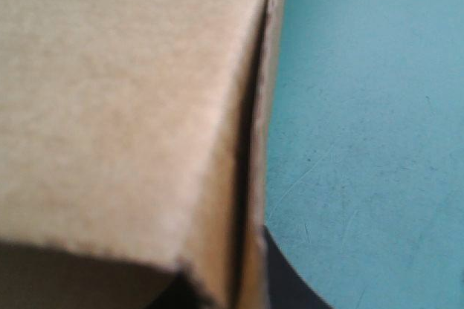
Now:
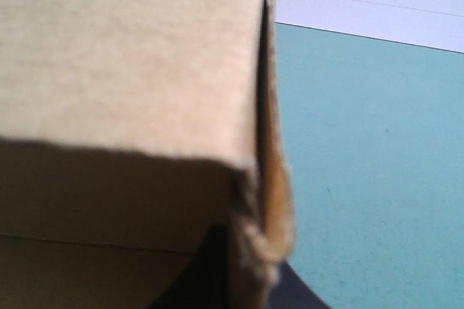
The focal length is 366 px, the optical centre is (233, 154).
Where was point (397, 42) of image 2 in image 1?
out of view
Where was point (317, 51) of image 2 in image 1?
out of view
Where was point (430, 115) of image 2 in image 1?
out of view
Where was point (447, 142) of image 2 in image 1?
out of view
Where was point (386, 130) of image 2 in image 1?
out of view
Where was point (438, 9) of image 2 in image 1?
out of view
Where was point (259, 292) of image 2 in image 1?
on the gripper
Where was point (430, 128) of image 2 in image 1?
out of view
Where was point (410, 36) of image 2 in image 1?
out of view
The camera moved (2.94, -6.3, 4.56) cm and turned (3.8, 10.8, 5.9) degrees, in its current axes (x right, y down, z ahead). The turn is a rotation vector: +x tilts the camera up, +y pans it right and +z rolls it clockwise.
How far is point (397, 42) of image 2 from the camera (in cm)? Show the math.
Match in image 1: out of view, so can't triangulate
Depth by eye ≈ 40.6 cm
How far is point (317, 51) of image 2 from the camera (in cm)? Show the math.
Match in image 1: out of view, so can't triangulate
Depth by eye ≈ 38.6 cm
